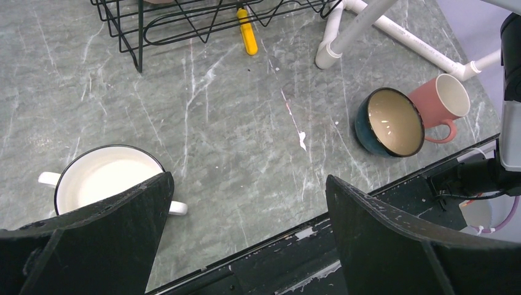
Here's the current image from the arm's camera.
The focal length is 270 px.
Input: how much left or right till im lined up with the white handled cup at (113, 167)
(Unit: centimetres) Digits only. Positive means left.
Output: 16.3
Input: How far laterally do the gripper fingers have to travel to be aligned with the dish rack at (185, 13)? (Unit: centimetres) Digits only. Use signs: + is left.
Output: 11.8
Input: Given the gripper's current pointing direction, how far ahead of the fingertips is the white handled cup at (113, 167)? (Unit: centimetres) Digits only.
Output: 9.2
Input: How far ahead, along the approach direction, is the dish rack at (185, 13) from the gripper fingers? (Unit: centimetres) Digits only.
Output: 35.8
